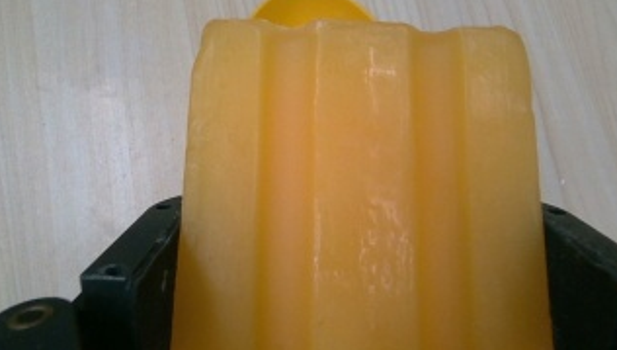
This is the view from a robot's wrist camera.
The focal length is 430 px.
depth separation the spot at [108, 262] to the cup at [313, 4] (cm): 12
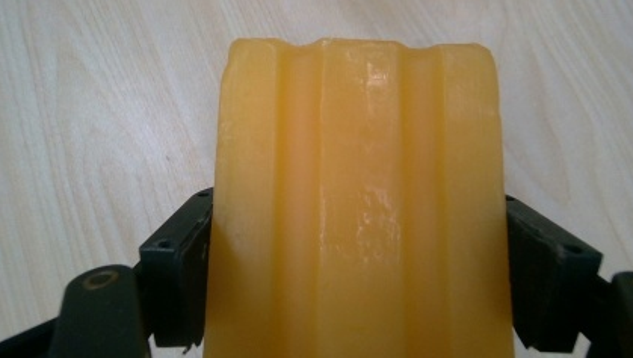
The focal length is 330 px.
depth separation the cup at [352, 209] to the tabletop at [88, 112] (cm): 6
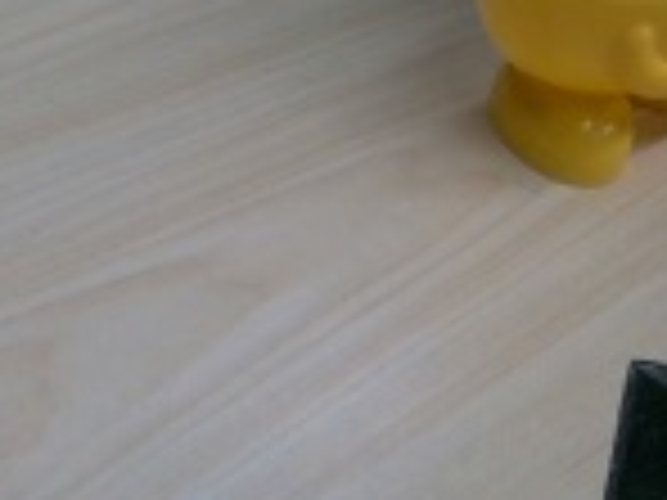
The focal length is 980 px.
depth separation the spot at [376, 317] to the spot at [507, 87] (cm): 5
